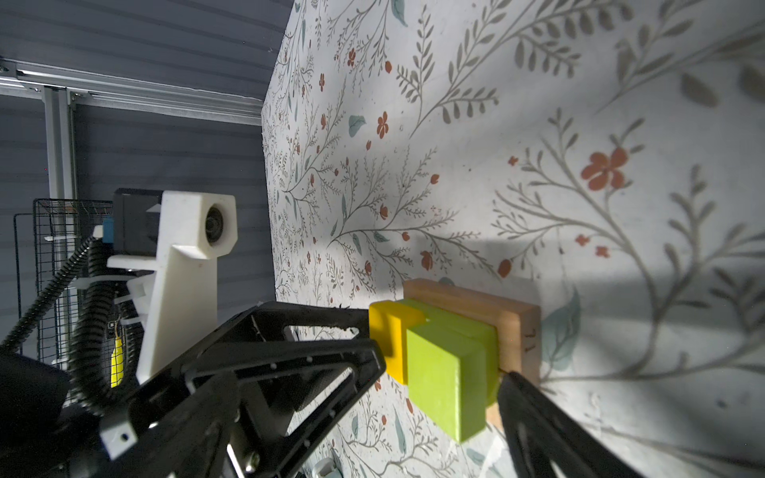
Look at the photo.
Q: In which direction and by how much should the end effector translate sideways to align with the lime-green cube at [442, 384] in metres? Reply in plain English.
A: From here, 0.028 m right.
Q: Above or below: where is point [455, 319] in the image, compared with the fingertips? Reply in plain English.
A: In the image, point [455, 319] is above the fingertips.
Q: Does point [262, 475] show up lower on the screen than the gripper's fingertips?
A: Yes.
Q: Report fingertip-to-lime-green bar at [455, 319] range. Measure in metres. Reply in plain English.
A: Looks like 0.051 m.
